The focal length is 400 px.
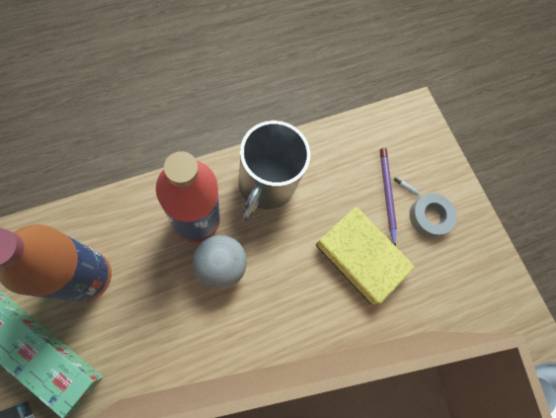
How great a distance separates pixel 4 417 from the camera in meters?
0.396

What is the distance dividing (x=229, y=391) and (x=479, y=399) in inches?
10.70

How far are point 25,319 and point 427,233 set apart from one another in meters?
0.520

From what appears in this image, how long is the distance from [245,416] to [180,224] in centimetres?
24.2

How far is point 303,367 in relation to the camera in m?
0.434

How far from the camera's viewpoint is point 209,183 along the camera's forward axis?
39.7 centimetres

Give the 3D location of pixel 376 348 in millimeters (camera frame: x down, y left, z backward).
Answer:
(162, -115, -469)

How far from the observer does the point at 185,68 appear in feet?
4.562

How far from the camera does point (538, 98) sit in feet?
5.050

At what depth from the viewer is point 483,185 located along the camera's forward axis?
140.6cm

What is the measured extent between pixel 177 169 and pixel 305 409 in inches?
13.04

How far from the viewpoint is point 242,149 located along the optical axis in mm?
462

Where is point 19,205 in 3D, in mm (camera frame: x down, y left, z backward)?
(-13, 799, -1189)

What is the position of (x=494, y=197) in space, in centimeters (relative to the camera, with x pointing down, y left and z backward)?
(-4.2, -74.6, -139.8)

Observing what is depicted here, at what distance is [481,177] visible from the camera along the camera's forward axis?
4.637ft

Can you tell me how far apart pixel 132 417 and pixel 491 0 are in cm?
194.9

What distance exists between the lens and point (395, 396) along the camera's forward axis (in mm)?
501
